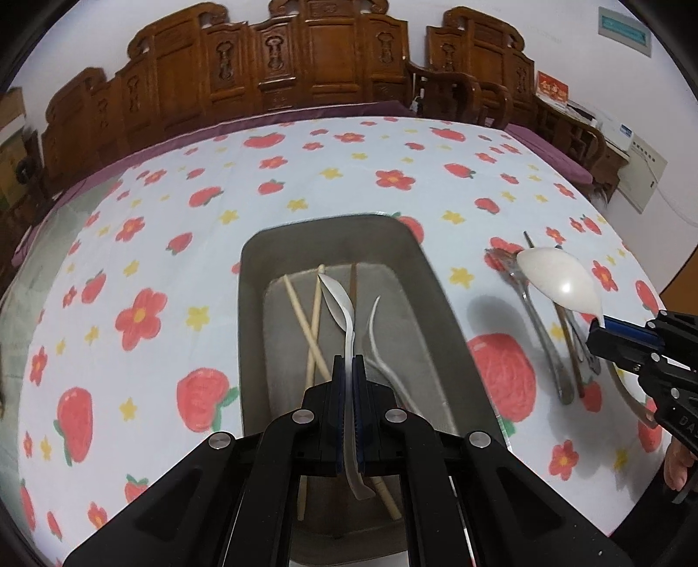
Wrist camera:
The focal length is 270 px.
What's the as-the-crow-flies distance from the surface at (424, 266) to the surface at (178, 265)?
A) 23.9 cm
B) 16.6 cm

A) 23.9 cm

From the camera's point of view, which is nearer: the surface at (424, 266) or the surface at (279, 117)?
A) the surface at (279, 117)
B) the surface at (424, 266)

B) the surface at (424, 266)

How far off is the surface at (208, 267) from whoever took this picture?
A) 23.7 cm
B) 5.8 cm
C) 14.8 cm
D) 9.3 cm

A) 23.7 cm

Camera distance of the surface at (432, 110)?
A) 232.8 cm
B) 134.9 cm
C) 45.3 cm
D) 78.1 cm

D) 78.1 cm

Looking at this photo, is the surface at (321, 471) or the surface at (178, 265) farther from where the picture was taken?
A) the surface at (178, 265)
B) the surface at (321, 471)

A) the surface at (178, 265)

